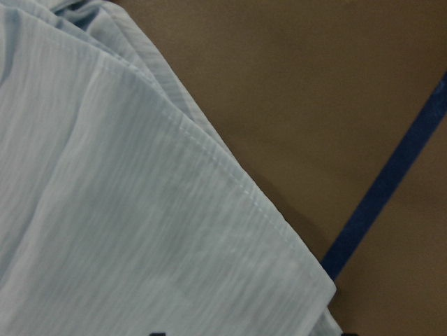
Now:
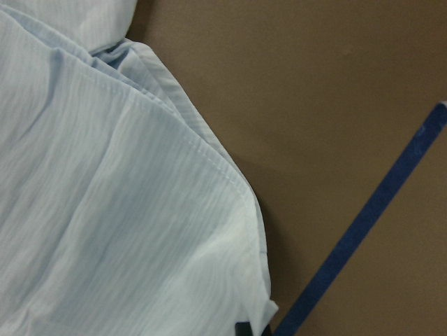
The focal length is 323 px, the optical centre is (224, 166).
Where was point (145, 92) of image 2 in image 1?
[119, 58]
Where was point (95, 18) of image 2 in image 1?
out of view
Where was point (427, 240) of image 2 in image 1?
out of view
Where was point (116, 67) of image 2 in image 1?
[84, 29]
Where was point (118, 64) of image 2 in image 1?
[87, 25]
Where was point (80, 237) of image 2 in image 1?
[45, 229]
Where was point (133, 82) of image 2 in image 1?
[104, 46]
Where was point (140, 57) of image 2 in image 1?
[112, 17]
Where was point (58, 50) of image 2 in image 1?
[15, 11]
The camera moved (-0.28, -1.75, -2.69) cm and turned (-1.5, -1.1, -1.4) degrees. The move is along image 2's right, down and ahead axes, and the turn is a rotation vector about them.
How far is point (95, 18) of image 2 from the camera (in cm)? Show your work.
Match in image 1: out of view, so can't triangulate
Estimated depth ≈ 18.8 cm
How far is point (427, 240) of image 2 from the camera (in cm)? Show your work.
Match in image 1: out of view, so can't triangulate
Estimated depth ≈ 16.7 cm
